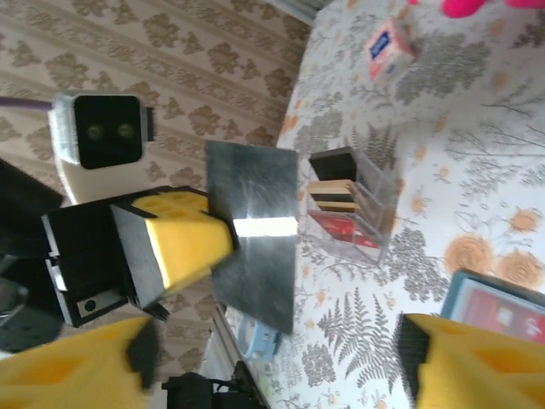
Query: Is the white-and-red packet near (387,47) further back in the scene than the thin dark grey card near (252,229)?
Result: Yes.
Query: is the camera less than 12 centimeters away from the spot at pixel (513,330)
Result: No.
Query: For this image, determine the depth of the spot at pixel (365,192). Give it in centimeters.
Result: ~35.6 centimeters.
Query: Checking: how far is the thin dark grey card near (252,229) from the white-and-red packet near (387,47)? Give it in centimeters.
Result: ~36.7 centimeters.
